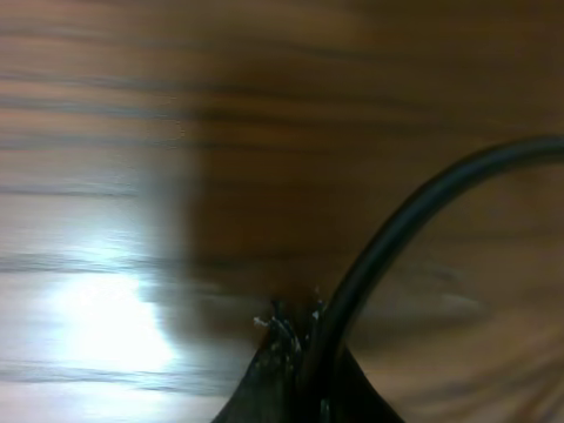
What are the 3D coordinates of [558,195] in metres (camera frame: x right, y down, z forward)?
(0.070, -0.004, 0.094)

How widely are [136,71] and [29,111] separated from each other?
23mm

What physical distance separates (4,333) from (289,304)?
67mm

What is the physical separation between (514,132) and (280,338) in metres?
0.073

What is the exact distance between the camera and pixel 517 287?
3.96 inches

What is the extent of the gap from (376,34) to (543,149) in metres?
0.050

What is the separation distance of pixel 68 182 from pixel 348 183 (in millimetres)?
61

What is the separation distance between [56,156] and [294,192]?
5.0cm

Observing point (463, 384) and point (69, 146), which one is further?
point (463, 384)

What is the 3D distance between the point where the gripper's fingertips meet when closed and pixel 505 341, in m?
0.063

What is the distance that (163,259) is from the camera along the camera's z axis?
0.288 feet

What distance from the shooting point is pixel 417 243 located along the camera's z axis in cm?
9.3

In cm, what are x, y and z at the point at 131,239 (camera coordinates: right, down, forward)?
(-3.4, 0.6, 8.5)

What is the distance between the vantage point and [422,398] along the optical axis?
108mm

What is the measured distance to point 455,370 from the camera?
0.348 feet

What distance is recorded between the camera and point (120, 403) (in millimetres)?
97

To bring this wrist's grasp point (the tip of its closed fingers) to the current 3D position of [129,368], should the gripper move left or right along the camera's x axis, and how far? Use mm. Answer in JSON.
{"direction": "left", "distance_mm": 38}

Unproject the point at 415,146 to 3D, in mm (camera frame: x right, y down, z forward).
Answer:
(30, -15, 87)

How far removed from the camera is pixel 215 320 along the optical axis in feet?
0.307

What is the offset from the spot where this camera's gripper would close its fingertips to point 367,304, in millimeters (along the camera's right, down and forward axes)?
(21, -11, 2)

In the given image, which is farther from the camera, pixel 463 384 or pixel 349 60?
pixel 463 384

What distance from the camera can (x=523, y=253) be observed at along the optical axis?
98 mm

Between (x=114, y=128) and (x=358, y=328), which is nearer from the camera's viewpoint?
(x=114, y=128)

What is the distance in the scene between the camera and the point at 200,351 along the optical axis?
0.096 metres
